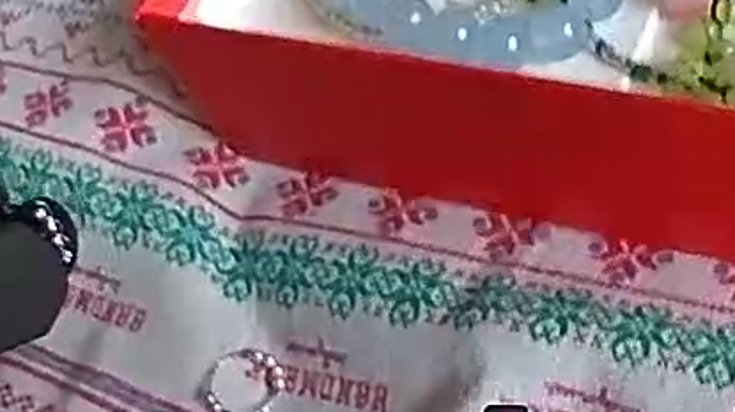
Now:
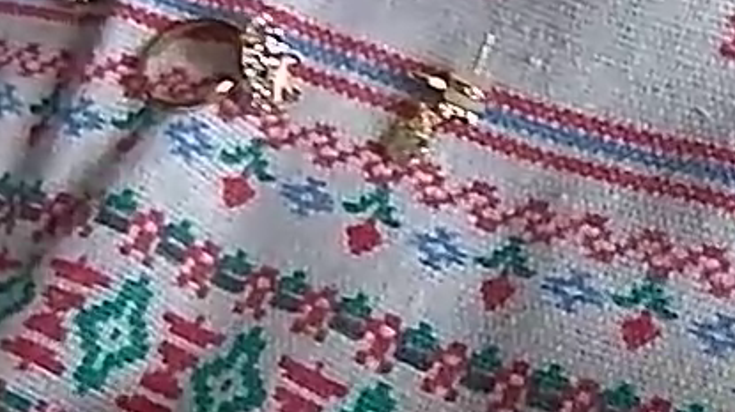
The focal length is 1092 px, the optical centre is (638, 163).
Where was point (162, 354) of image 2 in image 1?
out of view
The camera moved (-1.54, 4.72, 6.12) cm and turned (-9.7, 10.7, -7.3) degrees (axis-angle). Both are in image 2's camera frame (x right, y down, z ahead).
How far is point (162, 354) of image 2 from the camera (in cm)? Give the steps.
In image 1: out of view, so can't triangulate
Estimated depth ≈ 12.8 cm
